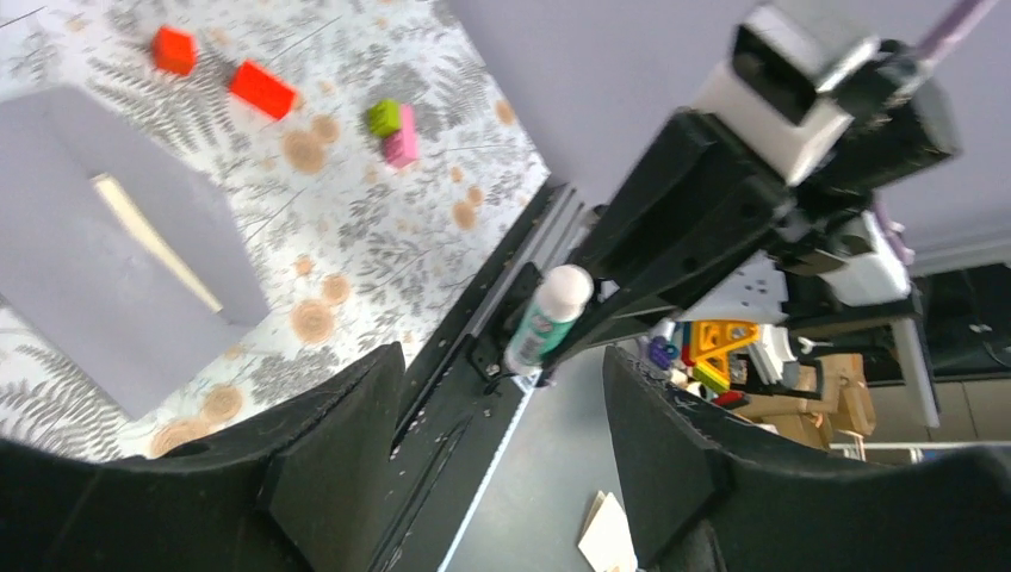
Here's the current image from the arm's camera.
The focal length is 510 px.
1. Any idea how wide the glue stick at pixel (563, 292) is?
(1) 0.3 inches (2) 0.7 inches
(2) 0.7 inches
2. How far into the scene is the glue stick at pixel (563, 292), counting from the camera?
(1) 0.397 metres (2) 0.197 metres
(2) 0.197 metres
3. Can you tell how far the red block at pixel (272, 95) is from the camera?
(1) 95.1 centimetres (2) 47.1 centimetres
(2) 47.1 centimetres
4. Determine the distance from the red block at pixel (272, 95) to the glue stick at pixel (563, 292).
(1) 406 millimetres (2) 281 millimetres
(1) 406 millimetres
